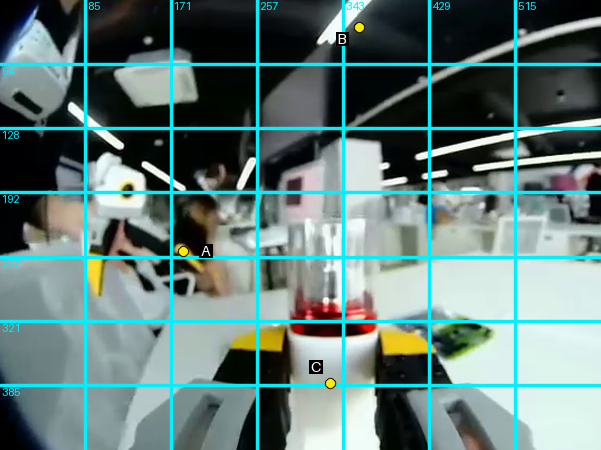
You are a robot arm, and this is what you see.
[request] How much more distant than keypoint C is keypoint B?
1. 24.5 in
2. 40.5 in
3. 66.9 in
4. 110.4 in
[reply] 3
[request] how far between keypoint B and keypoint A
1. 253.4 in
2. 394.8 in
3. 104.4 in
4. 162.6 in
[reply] 3
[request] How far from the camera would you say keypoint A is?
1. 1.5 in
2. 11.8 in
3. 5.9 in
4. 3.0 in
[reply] 2
